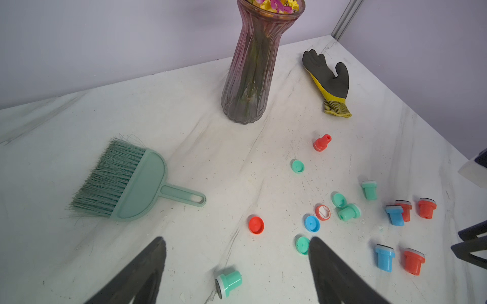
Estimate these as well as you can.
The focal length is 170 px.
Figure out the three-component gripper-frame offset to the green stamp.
1.4 centimetres to the left; 17.3 centimetres down; 7.0 centimetres forward
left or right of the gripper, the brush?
left
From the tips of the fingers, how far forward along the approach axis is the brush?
about 17.1 centimetres
